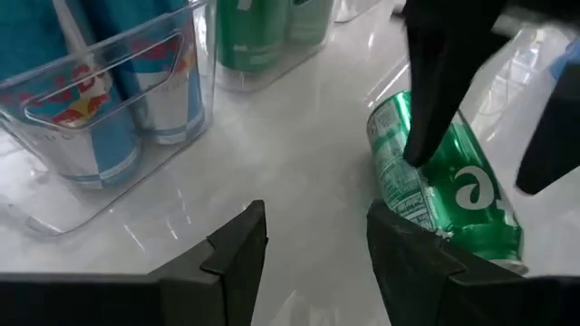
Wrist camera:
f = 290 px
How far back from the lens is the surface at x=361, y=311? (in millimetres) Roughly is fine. 177 millimetres
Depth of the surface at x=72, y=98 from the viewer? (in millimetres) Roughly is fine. 137 millimetres
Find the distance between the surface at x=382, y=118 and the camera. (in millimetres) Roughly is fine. 192 millimetres
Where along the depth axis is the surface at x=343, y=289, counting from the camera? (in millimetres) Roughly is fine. 183 millimetres
